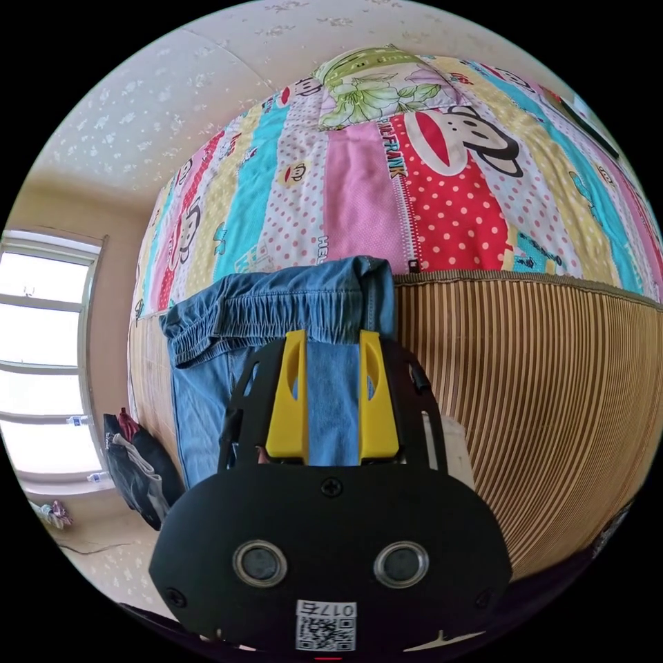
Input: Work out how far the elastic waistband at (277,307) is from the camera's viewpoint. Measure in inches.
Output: 8.3 inches.
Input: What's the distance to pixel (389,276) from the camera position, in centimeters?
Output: 17.4 centimeters.
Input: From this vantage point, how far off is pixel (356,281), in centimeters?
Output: 17.6 centimeters.
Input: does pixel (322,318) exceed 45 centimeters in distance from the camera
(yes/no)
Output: No.
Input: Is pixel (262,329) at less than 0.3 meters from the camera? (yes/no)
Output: Yes.
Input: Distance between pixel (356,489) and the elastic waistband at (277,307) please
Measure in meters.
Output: 0.197 meters.
